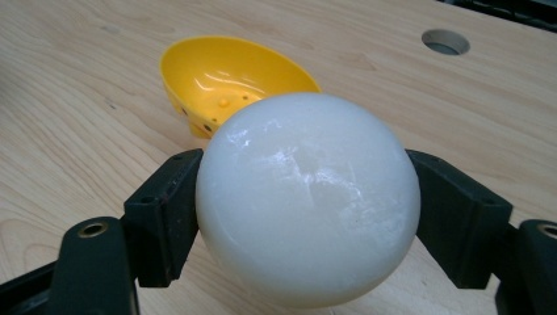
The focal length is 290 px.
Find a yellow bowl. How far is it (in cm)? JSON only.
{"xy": [223, 72], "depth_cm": 22.0}
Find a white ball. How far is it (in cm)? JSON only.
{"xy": [308, 200], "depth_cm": 7.2}
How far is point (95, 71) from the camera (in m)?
0.277
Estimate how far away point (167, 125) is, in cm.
23.6
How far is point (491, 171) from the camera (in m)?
0.211
